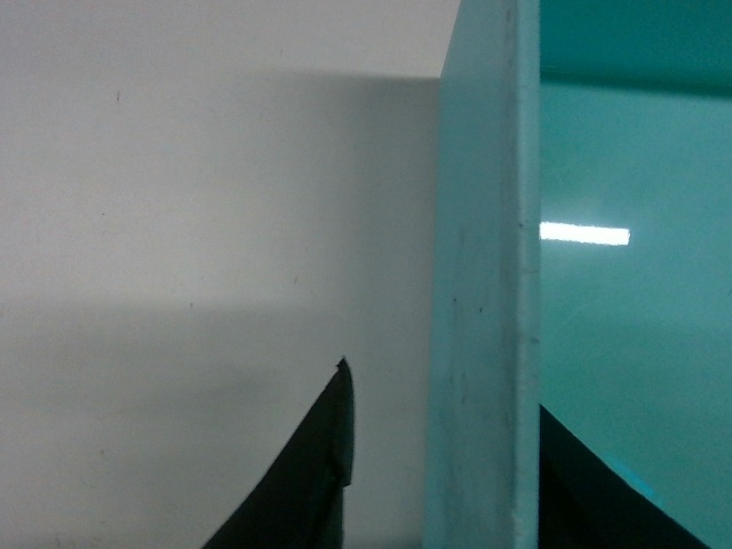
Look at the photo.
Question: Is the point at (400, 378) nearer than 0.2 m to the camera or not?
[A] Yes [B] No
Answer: A

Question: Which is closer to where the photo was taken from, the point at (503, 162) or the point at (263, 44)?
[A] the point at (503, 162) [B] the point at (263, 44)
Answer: A

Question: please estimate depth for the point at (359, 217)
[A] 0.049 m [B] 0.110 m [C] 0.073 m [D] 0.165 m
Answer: D

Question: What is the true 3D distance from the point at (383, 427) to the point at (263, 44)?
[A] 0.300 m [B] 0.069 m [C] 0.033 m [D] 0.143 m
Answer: D

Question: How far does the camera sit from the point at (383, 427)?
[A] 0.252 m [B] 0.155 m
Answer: B

